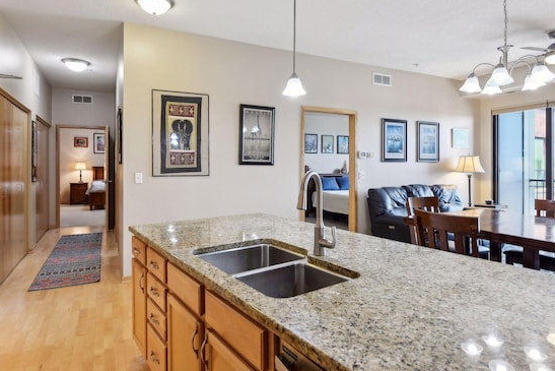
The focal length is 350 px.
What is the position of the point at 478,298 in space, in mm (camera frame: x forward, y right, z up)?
(1064, 598, -335)

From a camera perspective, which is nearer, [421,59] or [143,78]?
[143,78]

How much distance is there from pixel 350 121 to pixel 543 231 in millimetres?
3236

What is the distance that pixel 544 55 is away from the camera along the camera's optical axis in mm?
3347

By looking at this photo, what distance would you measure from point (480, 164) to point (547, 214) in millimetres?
3342

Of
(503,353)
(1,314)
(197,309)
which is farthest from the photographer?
(1,314)

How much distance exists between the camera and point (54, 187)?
658 centimetres

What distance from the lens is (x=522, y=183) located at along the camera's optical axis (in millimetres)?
6186

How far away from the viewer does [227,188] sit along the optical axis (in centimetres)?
424

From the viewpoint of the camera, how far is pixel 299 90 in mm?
2705

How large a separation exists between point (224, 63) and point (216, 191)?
157cm

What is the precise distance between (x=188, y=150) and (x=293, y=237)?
2.49 meters

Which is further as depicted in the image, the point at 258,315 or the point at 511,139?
the point at 511,139

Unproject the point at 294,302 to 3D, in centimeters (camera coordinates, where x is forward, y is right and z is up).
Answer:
(102, 5, -34)

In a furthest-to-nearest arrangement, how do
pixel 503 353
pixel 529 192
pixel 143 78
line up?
1. pixel 529 192
2. pixel 143 78
3. pixel 503 353

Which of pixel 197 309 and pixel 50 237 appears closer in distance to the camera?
pixel 197 309

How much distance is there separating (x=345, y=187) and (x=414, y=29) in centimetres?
469

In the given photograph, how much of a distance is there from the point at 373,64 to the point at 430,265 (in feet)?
15.1

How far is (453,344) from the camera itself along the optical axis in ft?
2.61

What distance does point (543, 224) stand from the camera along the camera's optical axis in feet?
9.09

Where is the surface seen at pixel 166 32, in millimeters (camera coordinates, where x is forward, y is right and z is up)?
(3800, -1251, 1730)

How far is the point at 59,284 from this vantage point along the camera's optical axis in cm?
363

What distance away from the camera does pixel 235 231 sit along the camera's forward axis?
207 centimetres
